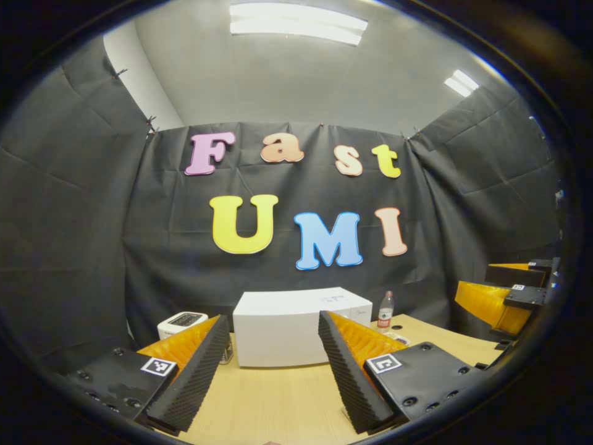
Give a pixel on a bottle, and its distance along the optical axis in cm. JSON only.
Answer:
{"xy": [384, 311], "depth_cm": 74.6}

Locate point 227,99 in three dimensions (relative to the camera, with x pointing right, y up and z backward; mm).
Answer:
(-829, 1828, -1980)

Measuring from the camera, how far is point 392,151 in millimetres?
1336

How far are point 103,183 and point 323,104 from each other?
248.5cm

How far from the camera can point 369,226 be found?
3.593 ft

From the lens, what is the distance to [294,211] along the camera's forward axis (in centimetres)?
103.6

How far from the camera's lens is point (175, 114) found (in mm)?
1967

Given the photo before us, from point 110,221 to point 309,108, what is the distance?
251.7cm

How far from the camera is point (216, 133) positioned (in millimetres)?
1140

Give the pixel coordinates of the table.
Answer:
[275, 401]

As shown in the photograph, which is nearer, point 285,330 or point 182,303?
point 285,330

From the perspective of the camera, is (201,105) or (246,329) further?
(201,105)

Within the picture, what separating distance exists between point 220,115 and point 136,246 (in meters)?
2.355

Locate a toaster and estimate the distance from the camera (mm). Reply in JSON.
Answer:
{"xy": [181, 322], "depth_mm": 540}

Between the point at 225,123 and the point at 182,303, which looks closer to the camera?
the point at 182,303

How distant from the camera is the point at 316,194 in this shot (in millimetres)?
1092

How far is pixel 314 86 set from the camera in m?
1.842

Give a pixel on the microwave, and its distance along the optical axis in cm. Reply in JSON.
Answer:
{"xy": [300, 328], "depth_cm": 51.4}

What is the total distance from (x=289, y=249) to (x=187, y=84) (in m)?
2.565

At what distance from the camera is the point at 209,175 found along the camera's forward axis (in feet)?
3.334

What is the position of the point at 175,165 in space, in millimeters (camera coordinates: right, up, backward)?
(-724, 405, -987)
